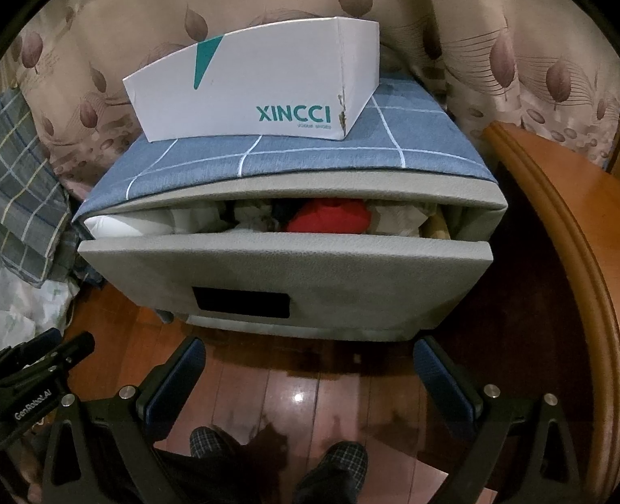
Please give distance of the grey cabinet at (479, 204) from the wooden floor at (295, 396). Measure in meters. Roughly is fine. Tell me briefly.
=> 0.51 meters or so.
Please tell me whether the wooden floor at (295, 396) or the blue checked cloth at (412, 141) is farther from the camera. Answer in a sentence.
=> That's the wooden floor.
Tell me the distance from the viewpoint to pixel (312, 391). Measure in meters. Roughly is fine. Answer in a sentence.
=> Its depth is about 0.49 meters.
Which one is deeper in the image, the white XINCCI box at (251, 97) or the grey cabinet at (479, 204)? Answer in a sentence.
=> I'd go with the white XINCCI box.
Under 0.8 meters from the camera, pixel (443, 93)? Return a boolean.
=> True
Work out how far pixel (118, 301) is from the camera's viewpoint. Measure in meters. Roughly is fine. Tell me briefly.
=> Roughly 0.68 meters from the viewpoint.
What's the range from the camera to pixel (296, 61)? Measure in meters. Roughly is fine. Answer in a sentence.
=> It's about 0.16 meters away.
Is pixel (442, 89) more than 0.6 meters from where the picture was taken? Return a boolean.
=> False
